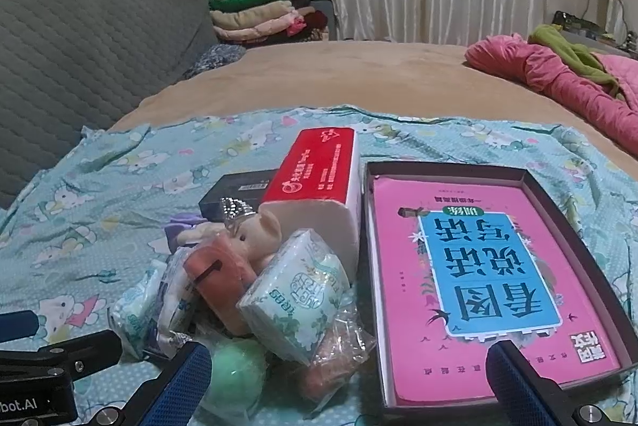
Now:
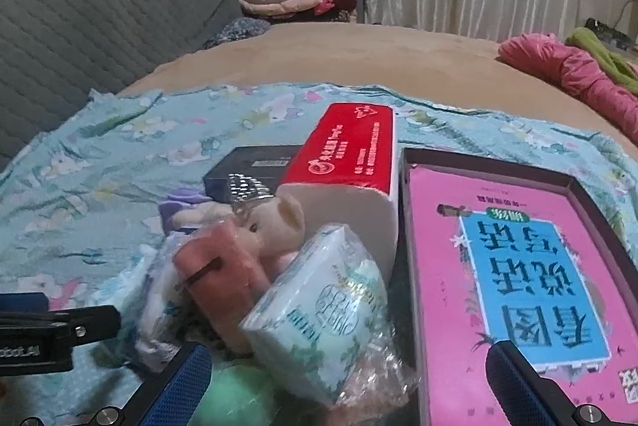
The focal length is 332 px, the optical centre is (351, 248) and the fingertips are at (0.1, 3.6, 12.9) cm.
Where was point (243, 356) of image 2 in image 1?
[240, 337]
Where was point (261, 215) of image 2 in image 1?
[247, 228]
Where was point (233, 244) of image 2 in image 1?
[228, 250]
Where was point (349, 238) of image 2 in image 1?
[314, 239]
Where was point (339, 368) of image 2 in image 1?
[311, 333]
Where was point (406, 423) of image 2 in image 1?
[374, 384]
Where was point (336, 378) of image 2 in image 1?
[310, 340]
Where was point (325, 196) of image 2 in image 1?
[295, 210]
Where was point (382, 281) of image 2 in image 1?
[343, 270]
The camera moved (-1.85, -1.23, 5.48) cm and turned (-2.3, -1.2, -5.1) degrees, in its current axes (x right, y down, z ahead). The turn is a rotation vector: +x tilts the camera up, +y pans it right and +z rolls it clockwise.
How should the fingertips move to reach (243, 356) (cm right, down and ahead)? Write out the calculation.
In image 1: (240, 337)
Lens distortion: small
Corrected for the turn = (240, 337) rotated by (2.3, 1.2, 5.1) degrees = (242, 313)
Disparity in y = 313 - 356 = -43 px
Pixels from centre = 313 - 248 = 65 px
Depth = (focal length · move down - pixels from centre · move ahead) / disparity = (332 · (-1.23) - 65 · 5.48) / (-43) = (-408.36 - 356.2) / (-43) = -764.56 / (-43) = 17.8 cm
Right of the camera ≈ -6.3 cm
Down from the camera ≈ 6.3 cm
Offset = (right, down, depth) - fingertips = (-6.3, 6.3, 17.8) - (0.1, 3.6, 12.9) = (-6.4, 2.7, 4.9) cm
Between the fingers? no
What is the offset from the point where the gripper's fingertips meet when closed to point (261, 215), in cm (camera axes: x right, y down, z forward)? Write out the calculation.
In image 1: (247, 228)
Lens distortion: small
Corrected for the turn = (247, 228) rotated by (2.3, 1.2, 5.1) degrees = (257, 206)
Disparity in y = 206 - 215 = -9 px, too small to triangulate
Depth by eye ≈ 17.6 cm
Right of the camera = (x - centre x) · depth / focal length = (261 - 351) · 17.6 / 332 = -4.8 cm
Down from the camera = (y - centre y) · depth / focal length = (215 - 248) · 17.6 / 332 = -1.7 cm
Offset = (right, down, depth) - fingertips = (-4.8, -1.7, 17.6) - (0.1, 3.6, 12.9) = (-4.9, -5.3, 4.7) cm
Between the fingers? no
